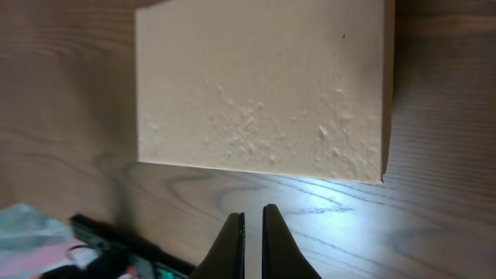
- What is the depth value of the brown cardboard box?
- 17.2cm.
